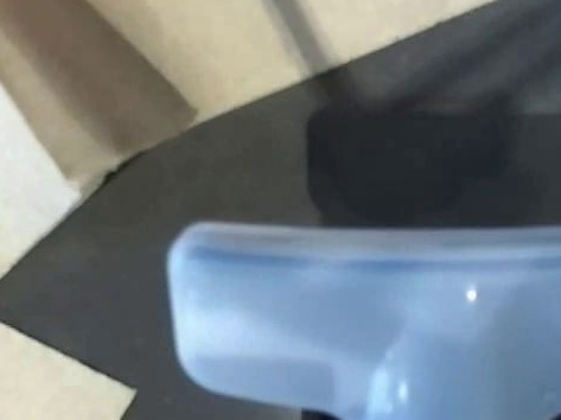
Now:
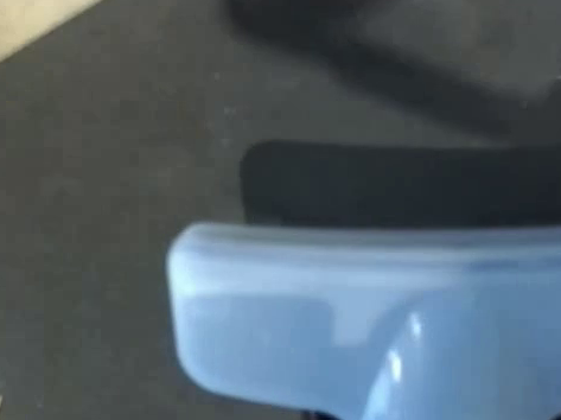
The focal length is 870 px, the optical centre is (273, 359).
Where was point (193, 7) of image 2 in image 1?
[359, 96]
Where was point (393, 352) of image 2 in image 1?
moved
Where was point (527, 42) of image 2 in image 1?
out of view
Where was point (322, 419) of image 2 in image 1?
on the gripper
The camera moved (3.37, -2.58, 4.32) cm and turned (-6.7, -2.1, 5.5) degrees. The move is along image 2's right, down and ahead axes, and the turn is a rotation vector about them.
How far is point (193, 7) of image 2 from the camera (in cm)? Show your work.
In image 1: (359, 96)
Lens distortion: small
Corrected for the turn = (359, 96) rotated by (6.7, 2.1, -5.5) degrees = (364, -30)
Parallax in x = 364 − 193 = 171 px
Pixels from centre = 364 − 273 = 91 px
Depth = (focal length × move right − pixels from centre × move ahead) ÷ parallax = (870 × 3.37 − 91 × 4.32) ÷ 171 = (2931.9 − 393.12) ÷ 171 = 2538.78 ÷ 171 = 14.8 cm
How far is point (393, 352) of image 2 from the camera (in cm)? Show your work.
In image 1: it moved, so can't triangulate
Depth ≈ 13.8 cm
